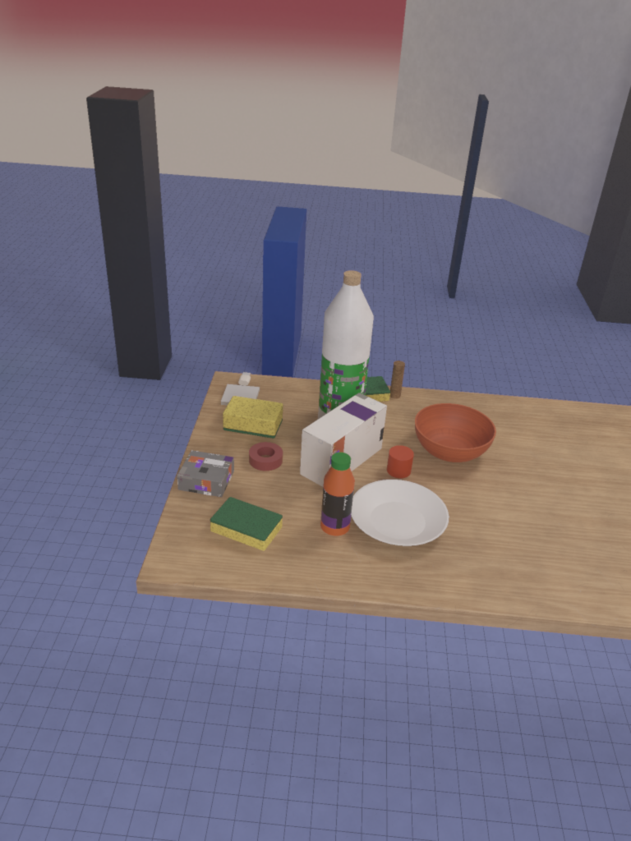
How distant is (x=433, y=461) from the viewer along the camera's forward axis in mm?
1337

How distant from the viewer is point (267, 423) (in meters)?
1.351

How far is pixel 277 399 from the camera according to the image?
1482 mm

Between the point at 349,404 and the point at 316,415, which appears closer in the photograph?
the point at 349,404

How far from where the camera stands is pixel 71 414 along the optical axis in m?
2.865

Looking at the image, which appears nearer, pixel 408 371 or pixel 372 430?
pixel 372 430

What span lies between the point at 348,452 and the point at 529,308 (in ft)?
9.647

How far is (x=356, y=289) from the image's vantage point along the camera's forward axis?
125.4cm

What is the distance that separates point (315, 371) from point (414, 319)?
763mm

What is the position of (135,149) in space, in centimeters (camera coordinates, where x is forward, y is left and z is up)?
(256.5, 63.9, 96.2)

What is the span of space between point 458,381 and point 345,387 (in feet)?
6.528

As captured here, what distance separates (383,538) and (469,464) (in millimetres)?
282

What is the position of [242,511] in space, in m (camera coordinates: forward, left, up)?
(1.157, 0.116, -0.145)

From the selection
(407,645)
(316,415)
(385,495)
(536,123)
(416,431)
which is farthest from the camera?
(536,123)

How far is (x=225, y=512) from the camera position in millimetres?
1152

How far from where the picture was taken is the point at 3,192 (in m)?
5.035

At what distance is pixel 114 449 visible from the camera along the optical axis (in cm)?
269.1

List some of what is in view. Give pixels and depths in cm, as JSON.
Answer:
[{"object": "cylinder", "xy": [397, 379], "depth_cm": 148.2}]
